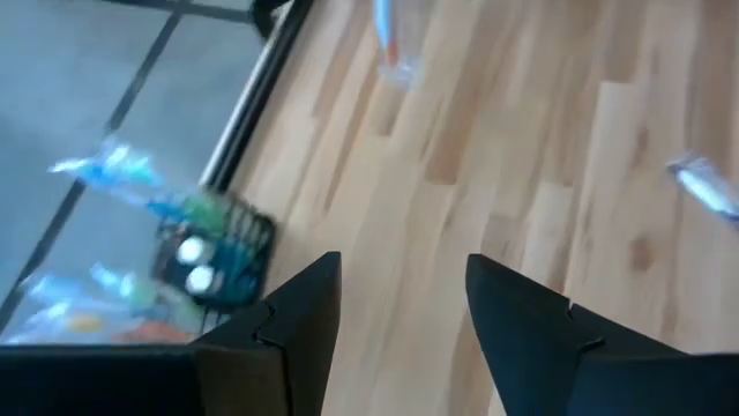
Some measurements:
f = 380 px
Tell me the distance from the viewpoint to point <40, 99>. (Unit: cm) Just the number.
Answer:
182.0
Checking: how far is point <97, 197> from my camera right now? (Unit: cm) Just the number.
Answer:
157.3
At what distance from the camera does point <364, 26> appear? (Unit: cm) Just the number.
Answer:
53.2
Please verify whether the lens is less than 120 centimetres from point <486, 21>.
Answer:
Yes.
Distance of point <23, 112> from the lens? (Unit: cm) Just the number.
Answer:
181.2
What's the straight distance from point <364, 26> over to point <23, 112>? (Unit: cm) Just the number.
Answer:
213.4
